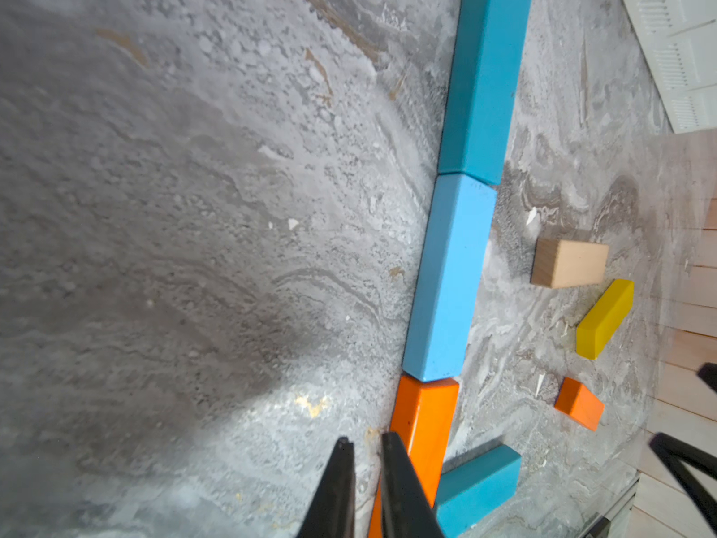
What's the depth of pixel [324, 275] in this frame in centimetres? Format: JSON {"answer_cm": 11.2}
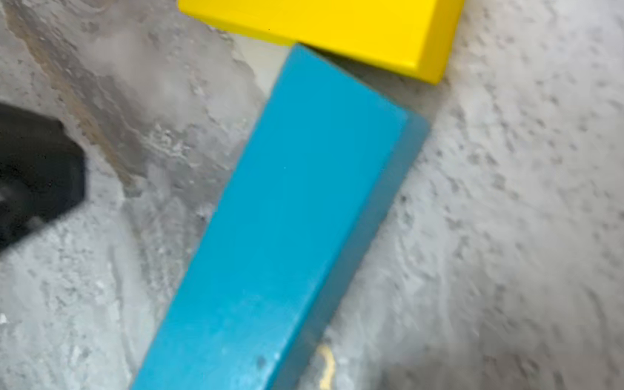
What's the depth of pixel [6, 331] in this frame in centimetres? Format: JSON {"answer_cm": 16.6}
